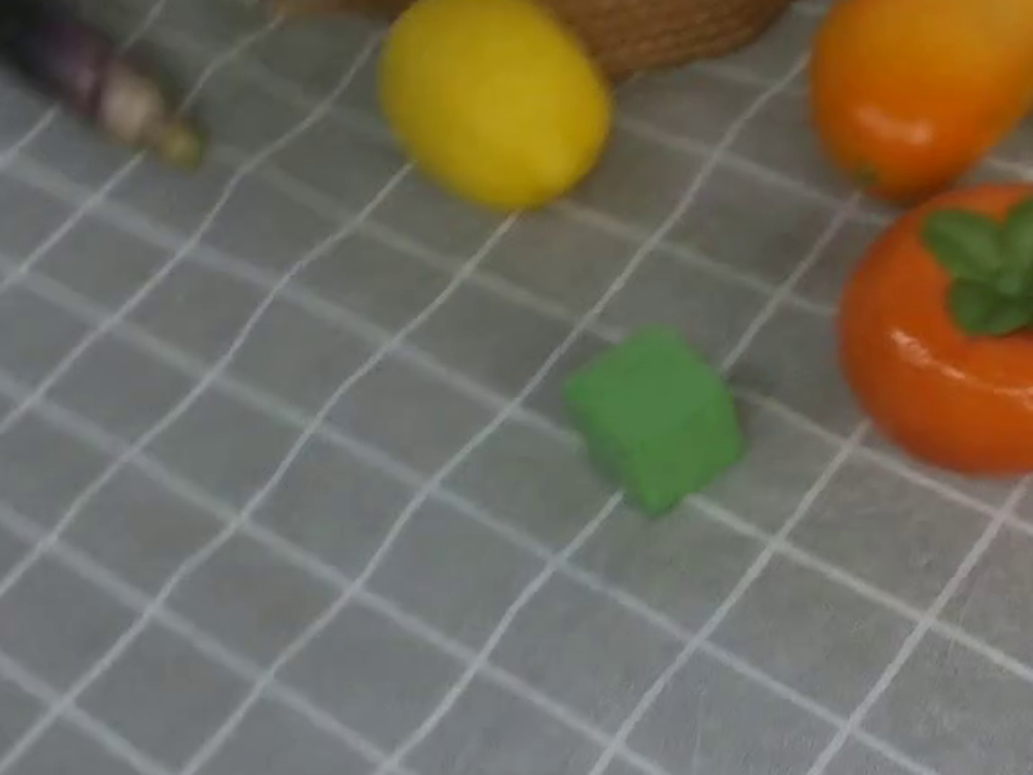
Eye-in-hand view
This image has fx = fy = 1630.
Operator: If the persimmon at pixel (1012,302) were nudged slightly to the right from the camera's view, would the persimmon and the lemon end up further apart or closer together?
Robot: further apart
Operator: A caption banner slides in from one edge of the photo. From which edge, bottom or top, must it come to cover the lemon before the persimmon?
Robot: top
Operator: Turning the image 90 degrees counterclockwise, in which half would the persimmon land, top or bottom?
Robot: top
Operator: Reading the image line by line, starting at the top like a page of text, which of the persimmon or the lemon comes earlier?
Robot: the lemon
